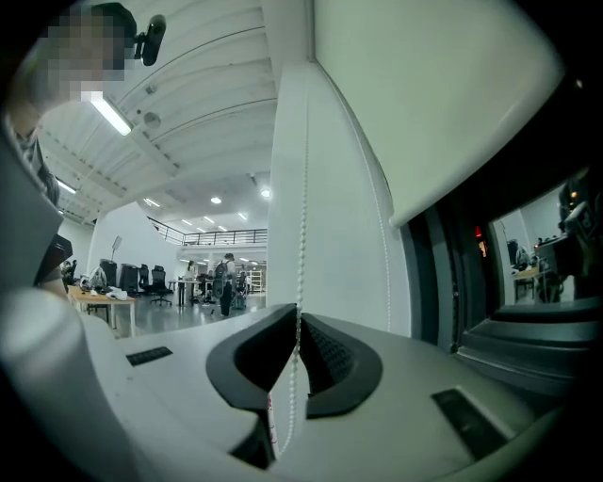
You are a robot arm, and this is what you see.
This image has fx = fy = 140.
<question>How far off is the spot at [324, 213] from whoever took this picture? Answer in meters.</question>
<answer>0.247 m</answer>
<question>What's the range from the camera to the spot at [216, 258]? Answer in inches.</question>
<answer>155.6 in</answer>
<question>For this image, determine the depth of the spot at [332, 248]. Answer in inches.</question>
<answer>9.1 in</answer>
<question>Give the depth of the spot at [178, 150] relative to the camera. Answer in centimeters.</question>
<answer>134.5 cm</answer>
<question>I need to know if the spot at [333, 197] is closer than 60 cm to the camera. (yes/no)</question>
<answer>yes</answer>
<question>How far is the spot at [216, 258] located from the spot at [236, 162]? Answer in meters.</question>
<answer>3.302 m</answer>
